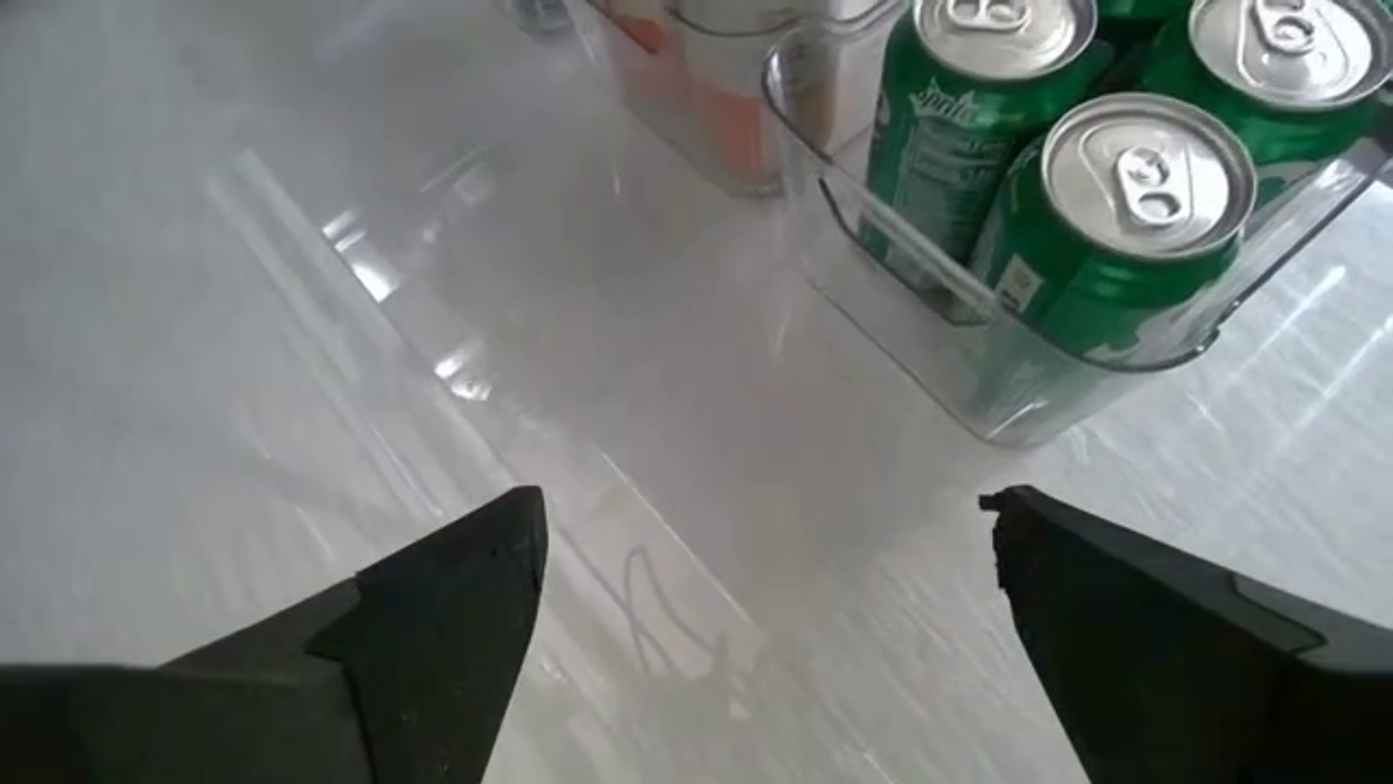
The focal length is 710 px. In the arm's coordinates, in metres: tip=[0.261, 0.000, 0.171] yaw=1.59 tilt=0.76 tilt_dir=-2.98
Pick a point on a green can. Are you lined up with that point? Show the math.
Green can: at (1124, 205)
Going straight down, the gripper lands at: (800, 620)
Error right in the picture ≈ 0.093 m
Error up in the picture ≈ 0.095 m
Picture right, in the arm's axes = (cos(yaw), sin(yaw)) = (cos(1.59), sin(1.59)) = (-0.019, 1.000)
Picture up, in the arm's axes = (-sin(yaw), cos(yaw)) = (-1.000, -0.019)
Move = error right × picture right + error up × picture up = 0.093 × (-0.019, 1.000) + 0.095 × (-1.000, -0.019) = (-0.097, 0.091) m
Target = tip + move = (0.261, 0.000) + (-0.097, 0.091) = (0.164, 0.091) m
Length of the move = √((-0.097)² + 0.091²) = 0.133 m
Lined up (within 0.02 m)? 0.133 ≥ 0.02, so no
